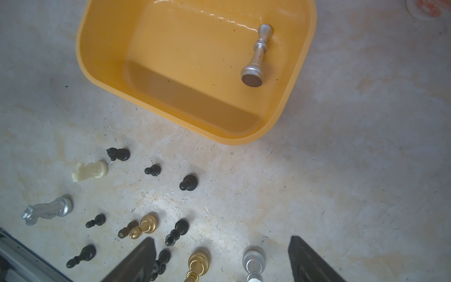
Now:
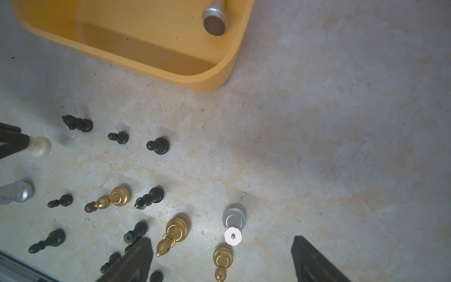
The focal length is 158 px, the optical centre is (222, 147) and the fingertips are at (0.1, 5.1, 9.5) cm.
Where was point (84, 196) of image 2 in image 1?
[116, 218]
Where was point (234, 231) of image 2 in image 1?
[255, 281]
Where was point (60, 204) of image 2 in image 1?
[95, 224]
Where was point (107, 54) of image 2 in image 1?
[151, 107]
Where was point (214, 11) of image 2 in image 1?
[253, 70]
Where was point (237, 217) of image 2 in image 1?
[258, 263]
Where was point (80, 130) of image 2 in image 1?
[119, 159]
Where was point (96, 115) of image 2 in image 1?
[133, 145]
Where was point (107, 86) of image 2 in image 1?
[145, 120]
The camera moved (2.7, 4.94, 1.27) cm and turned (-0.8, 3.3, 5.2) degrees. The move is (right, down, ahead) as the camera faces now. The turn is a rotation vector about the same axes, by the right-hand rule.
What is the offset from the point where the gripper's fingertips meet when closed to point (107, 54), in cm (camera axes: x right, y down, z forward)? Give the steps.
In image 1: (151, 107)
Lens distortion: small
Without the rotation = (151, 107) rotated by (0.8, -3.3, -5.2) degrees = (136, 111)
Parallax in y = 111 - 54 = 57 px
Pixels from centre = 111 - 147 = -36 px
Depth = (focal length * move down - pixels from centre * move ahead) / parallax = (158 * 4.94 - (-36) * 1.27) / 57 = (780.52 - (-45.72)) / 57 = 826.24 / 57 = 14.5 cm
Right of the camera: about -10.6 cm
Down from the camera: about -8.0 cm
Offset = (right, down, depth) - fingertips = (-10.6, -8.0, 14.5) - (0.1, 5.1, 9.5) = (-10.7, -13.1, 5.0) cm
If I closed now, would that point be between the fingertips? no
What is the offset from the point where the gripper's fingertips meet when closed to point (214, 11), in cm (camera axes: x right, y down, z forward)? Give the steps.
In image 1: (253, 70)
Lens distortion: small
Without the rotation = (253, 70) rotated by (0.8, -3.3, -5.2) degrees = (237, 66)
Parallax in y = 66 - 11 = 55 px
Pixels from centre = 66 - 147 = -81 px
Depth = (focal length * move down - pixels from centre * move ahead) / parallax = (158 * 4.94 - (-81) * 1.27) / 55 = (780.52 - (-102.87)) / 55 = 883.39 / 55 = 16.1 cm
Right of the camera: about -0.8 cm
Down from the camera: about -12.9 cm
Offset = (right, down, depth) - fingertips = (-0.8, -12.9, 16.1) - (0.1, 5.1, 9.5) = (-0.9, -18.0, 6.6) cm
If I closed now, would that point be between the fingertips? no
